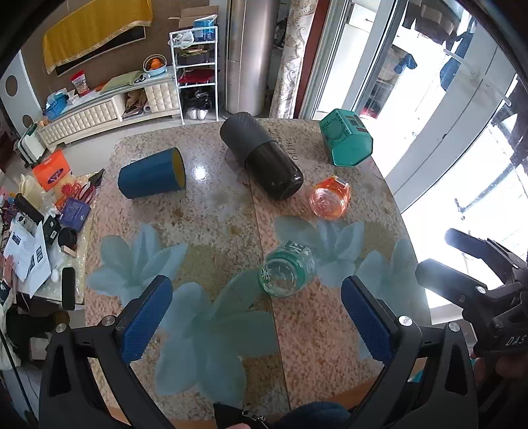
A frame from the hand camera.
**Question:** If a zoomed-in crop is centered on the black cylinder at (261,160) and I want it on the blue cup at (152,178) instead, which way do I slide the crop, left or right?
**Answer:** Left.

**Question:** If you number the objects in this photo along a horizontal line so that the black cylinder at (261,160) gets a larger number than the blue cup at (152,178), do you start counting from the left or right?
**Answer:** Left.

